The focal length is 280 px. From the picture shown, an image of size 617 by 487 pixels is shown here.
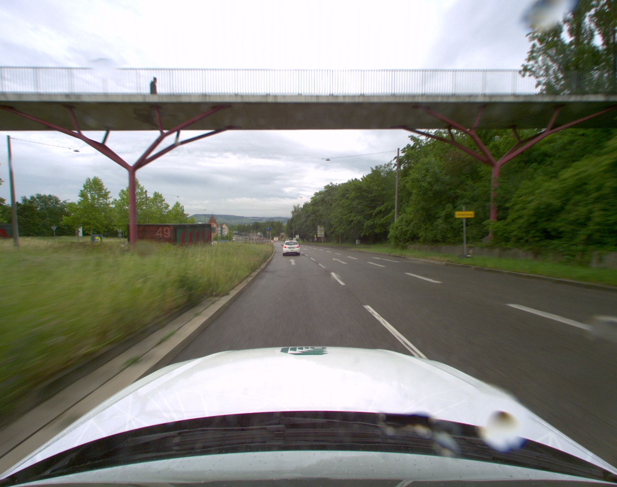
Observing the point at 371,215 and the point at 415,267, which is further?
the point at 371,215

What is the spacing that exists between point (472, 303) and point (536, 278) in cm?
494

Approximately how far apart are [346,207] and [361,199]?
10.2 ft

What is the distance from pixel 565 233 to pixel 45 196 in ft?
328

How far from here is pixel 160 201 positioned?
7017 cm

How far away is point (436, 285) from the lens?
923 cm

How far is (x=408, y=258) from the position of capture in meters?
20.3

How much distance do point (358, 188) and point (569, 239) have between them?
106ft

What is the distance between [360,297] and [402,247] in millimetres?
21128

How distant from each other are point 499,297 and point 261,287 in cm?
679

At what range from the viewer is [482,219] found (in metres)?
17.0

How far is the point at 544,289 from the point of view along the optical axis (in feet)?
27.0

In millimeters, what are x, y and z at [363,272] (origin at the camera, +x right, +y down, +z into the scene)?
(2457, 1302, 12886)

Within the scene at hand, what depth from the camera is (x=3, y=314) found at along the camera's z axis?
9.85ft

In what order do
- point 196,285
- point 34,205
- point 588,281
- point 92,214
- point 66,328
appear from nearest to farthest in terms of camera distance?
1. point 66,328
2. point 196,285
3. point 588,281
4. point 92,214
5. point 34,205

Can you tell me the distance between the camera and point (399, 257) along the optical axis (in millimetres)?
21661

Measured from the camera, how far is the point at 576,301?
6.68 metres

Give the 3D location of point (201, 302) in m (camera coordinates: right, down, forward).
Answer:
(-2.44, 1.32, 6.33)

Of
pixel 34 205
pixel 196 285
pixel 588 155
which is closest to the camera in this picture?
pixel 196 285

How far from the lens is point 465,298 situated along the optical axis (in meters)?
7.36

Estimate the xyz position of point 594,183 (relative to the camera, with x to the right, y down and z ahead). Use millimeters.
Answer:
(10260, -2153, 10412)

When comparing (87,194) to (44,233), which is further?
(44,233)

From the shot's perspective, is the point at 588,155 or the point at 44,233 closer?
the point at 588,155
